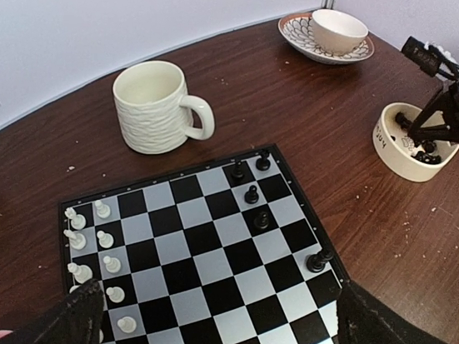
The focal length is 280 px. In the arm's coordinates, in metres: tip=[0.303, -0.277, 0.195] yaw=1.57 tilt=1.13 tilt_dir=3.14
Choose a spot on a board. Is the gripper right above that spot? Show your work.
Board: pixel (206, 279)
Spot straight below the gripper: (221, 332)
Offset right in the picture ≈ -0.015 m
Offset up in the picture ≈ 0.051 m
Picture right, in the arm's axes = (cos(yaw), sin(yaw)) = (cos(1.57), sin(1.57)) = (0.001, 1.000)
Picture up, in the arm's axes = (-sin(yaw), cos(yaw)) = (-1.000, 0.001)
Move = offset right × picture right + offset up × picture up = -0.015 × (0.001, 1.000) + 0.051 × (-1.000, 0.001) = (-0.051, -0.015) m
Target = tip + move = (0.303, -0.277) + (-0.051, -0.015) = (0.252, -0.292) m
Distance to move = √((-0.051)² + (-0.015)²) = 0.053 m
Lined up (within 0.02 m)? 0.053 ≥ 0.02, so no
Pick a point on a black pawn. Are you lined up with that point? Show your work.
Black pawn: pixel (316, 261)
Spot straight below the gripper: (221, 332)
Offset right in the picture ≈ 0.090 m
Offset up in the picture ≈ 0.060 m
Picture right, in the arm's axes = (cos(yaw), sin(yaw)) = (cos(1.57), sin(1.57)) = (0.001, 1.000)
Picture up, in the arm's axes = (-sin(yaw), cos(yaw)) = (-1.000, 0.001)
Move = offset right × picture right + offset up × picture up = 0.090 × (0.001, 1.000) + 0.060 × (-1.000, 0.001) = (-0.060, 0.090) m
Target = tip + move = (0.303, -0.277) + (-0.060, 0.090) = (0.243, -0.187) m
Distance to move = √((-0.060)² + 0.090²) = 0.108 m
Lined up (within 0.02 m)? 0.108 ≥ 0.02, so no
